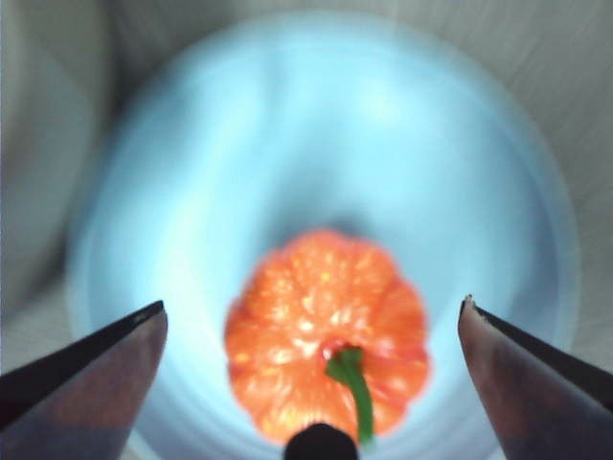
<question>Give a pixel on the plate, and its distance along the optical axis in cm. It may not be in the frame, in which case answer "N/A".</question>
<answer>316,145, 20.3 centimetres</answer>
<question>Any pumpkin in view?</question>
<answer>Yes.</answer>
